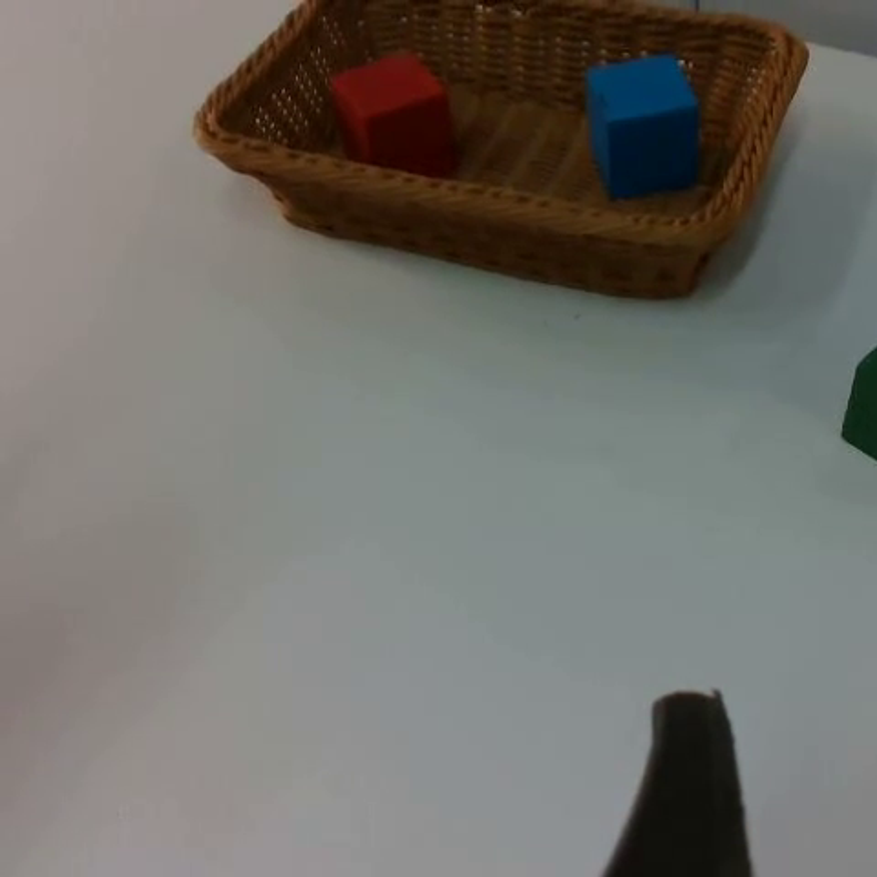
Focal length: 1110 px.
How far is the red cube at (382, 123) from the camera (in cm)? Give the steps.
Actual size ≈ 5.9 cm
Edge pixels: (342, 132), (447, 109)
Size in the image = sqrt((447 - 342)^2 + (132 - 109)^2) = 107 px
Distance from the camera = focal length * actual size / size in the image = 1110 * 5.9 / 107 = 61.2 cm
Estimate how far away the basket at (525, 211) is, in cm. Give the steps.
Actual size ≈ 29.0 cm
Edge pixels: (207, 99), (766, 166)
Size in the image = sqrt((766 - 207)^2 + (166 - 99)^2) = 563 px
Distance from the camera = focal length * actual size / size in the image = 1110 * 29.0 / 563 = 57.2 cm
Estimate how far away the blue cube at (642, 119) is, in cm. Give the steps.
Actual size ≈ 6.8 cm
Edge pixels: (633, 61), (655, 192)
Size in the image = sqrt((655 - 633)^2 + (192 - 61)^2) = 133 px
Distance from the camera = focal length * actual size / size in the image = 1110 * 6.8 / 133 = 56.8 cm
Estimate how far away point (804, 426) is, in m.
0.512
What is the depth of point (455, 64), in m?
0.678
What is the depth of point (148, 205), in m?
0.632
